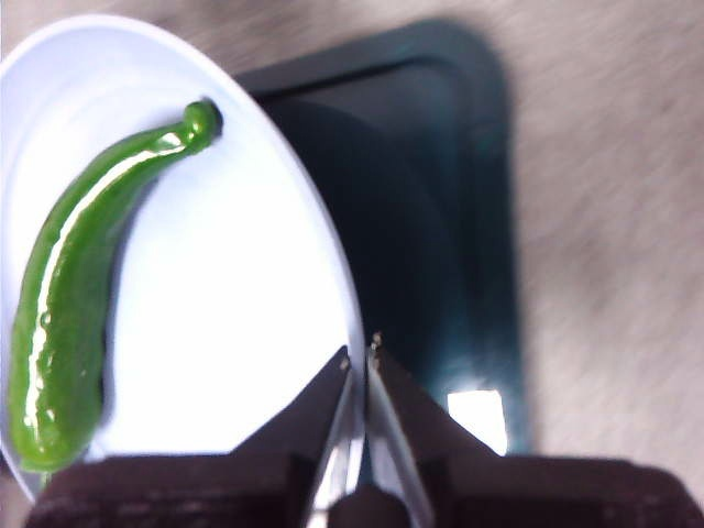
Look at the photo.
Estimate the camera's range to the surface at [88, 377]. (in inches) 7.7 in from the camera.
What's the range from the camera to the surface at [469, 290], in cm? The surface at [469, 290] sits about 15.5 cm away.
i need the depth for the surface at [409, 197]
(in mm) The depth is 162 mm.
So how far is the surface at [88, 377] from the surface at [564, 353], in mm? Roughly 174 mm.
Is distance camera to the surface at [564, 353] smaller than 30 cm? yes
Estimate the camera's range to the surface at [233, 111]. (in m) Around 0.144 m.
